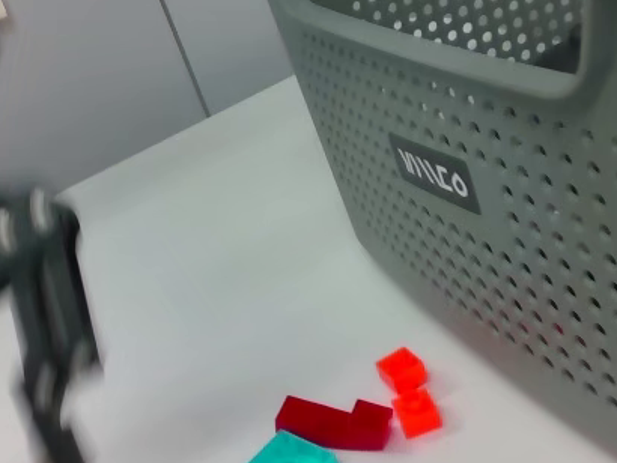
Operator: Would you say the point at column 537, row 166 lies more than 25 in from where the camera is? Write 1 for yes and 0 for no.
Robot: 0
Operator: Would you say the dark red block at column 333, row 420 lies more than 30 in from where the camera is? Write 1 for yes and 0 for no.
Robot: 0
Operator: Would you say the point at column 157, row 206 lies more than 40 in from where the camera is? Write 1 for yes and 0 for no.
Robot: 0
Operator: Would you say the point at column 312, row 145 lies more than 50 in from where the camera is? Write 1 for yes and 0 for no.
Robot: 0
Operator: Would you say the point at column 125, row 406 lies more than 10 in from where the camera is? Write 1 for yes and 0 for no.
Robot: 1
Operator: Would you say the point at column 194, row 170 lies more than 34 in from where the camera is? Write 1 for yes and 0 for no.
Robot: 0
